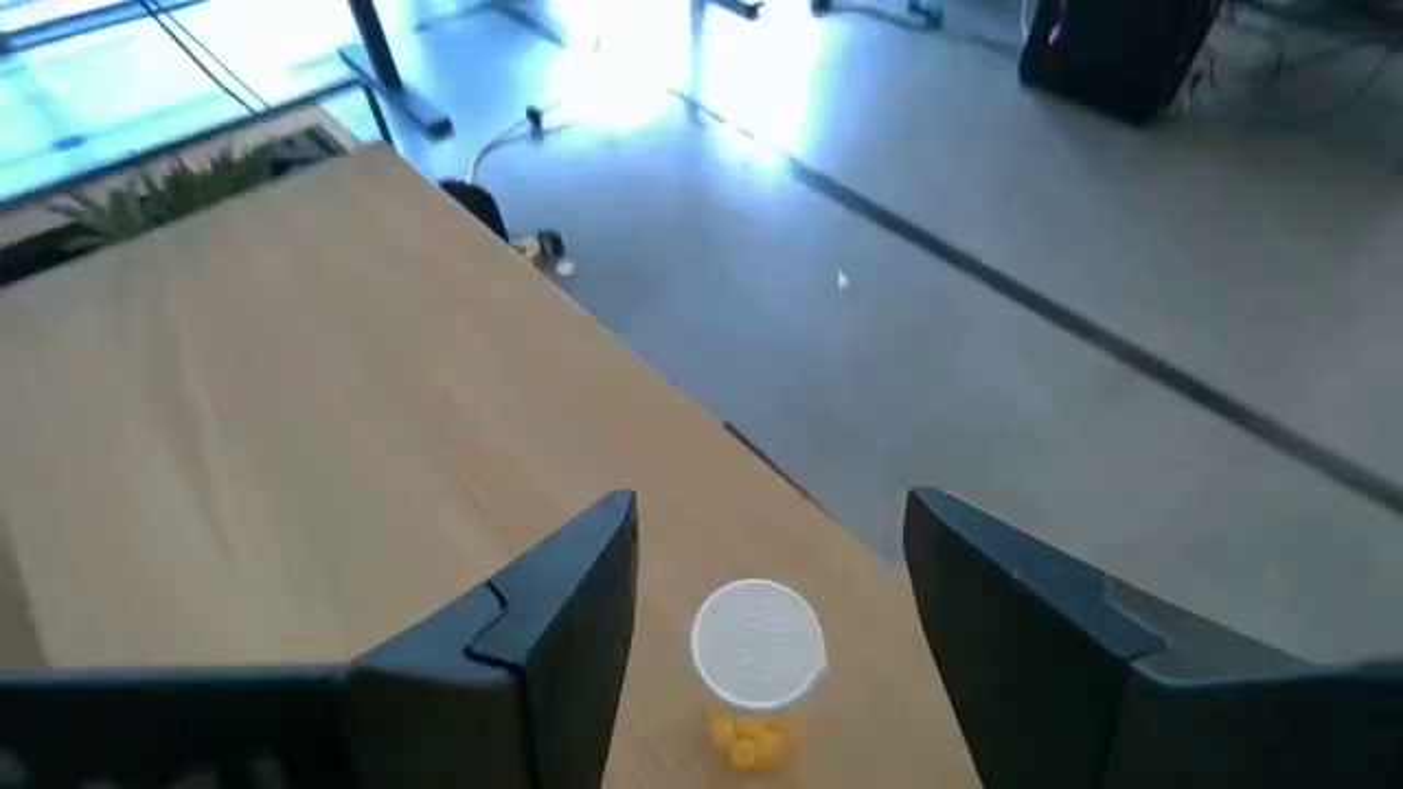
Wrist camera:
Q1. In this image, is the white cap narrower than 5 centimetres?
A1. Yes

